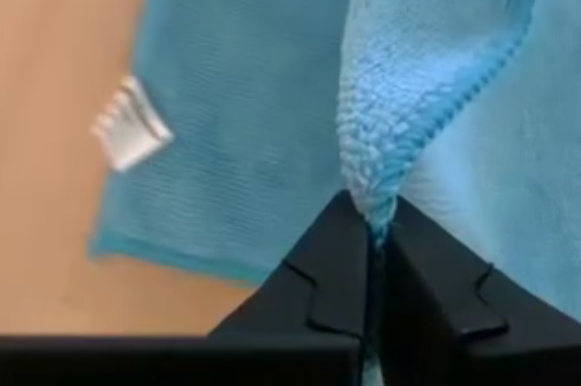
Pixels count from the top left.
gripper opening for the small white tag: 0.02m
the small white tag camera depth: 0.21m
